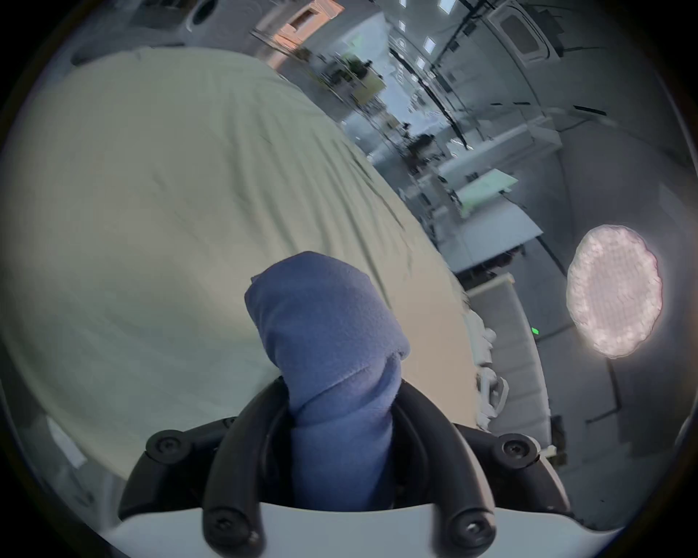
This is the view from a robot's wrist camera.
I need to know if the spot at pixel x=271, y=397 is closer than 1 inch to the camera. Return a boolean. false
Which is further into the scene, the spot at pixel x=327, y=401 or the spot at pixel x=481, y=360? the spot at pixel x=481, y=360
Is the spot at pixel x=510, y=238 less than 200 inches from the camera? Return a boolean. true
